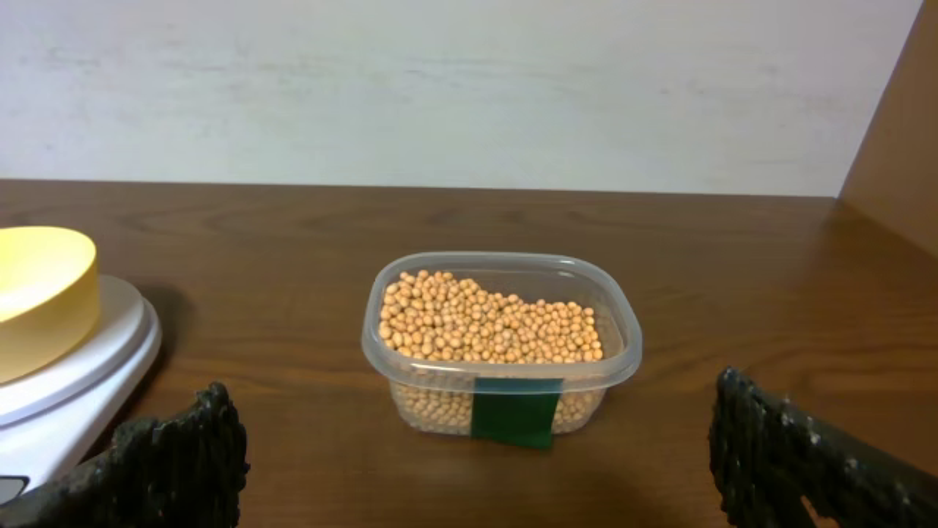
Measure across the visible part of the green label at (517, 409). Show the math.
True span ≈ 4.8 cm
Edge pixels: (472, 403), (555, 414)
Apparent span = √((555 - 472)² + (414 - 403)²) = 84 px
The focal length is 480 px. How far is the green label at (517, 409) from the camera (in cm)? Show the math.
Depth = focal length · true span / apparent span = 480 · 4.8 / 84 = 27.4 cm
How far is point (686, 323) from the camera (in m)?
0.398
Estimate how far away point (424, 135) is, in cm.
58.8
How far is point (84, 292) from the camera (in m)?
0.283
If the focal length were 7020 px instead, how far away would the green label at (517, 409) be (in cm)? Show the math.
Depth = focal length · true span / apparent span = 7020 · 4.8 / 84 = 401.1 cm
